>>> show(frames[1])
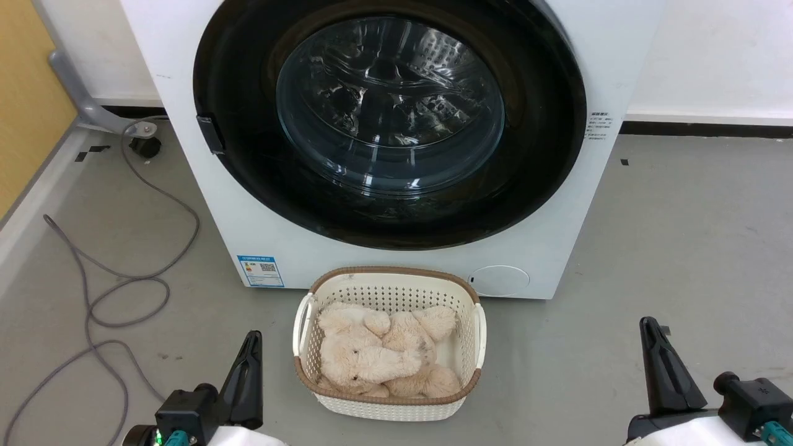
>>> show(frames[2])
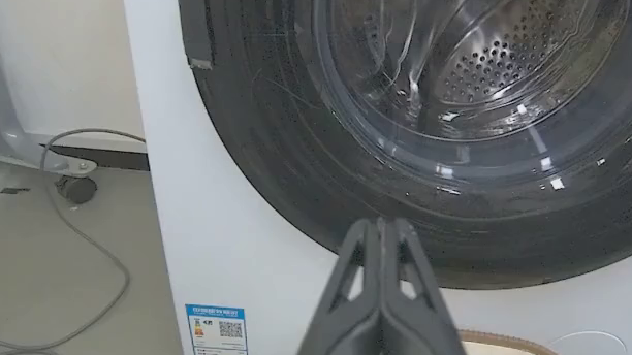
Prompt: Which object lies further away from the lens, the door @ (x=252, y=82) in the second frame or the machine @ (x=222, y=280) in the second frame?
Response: the machine

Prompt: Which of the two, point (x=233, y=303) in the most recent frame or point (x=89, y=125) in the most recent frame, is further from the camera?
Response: point (x=89, y=125) in the most recent frame

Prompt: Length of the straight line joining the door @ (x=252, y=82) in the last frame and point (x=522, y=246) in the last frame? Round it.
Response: approximately 30 centimeters

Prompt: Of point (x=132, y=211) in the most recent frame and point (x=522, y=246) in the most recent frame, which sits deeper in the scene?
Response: point (x=132, y=211) in the most recent frame

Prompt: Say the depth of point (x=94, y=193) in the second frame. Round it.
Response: approximately 112 centimeters

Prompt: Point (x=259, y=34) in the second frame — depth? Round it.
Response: approximately 42 centimeters

